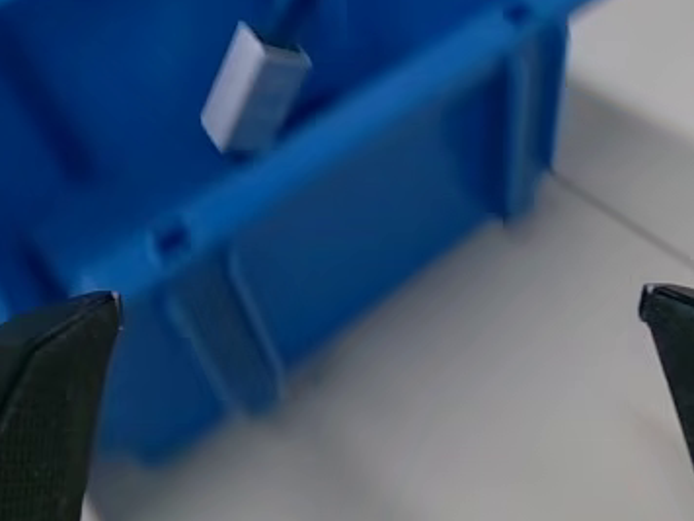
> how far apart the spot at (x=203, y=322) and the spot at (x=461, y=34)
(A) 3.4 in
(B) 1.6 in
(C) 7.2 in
A
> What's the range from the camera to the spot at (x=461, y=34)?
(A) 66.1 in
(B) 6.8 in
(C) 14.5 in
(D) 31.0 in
B
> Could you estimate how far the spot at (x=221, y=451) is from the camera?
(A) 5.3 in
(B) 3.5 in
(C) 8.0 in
C
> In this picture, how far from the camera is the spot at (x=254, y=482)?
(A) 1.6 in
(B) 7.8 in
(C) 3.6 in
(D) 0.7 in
B
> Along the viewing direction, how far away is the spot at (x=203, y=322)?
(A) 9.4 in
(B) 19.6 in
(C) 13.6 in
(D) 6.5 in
D
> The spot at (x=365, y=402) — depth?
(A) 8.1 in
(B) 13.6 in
A
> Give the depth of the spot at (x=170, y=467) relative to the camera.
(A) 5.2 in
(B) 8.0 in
B
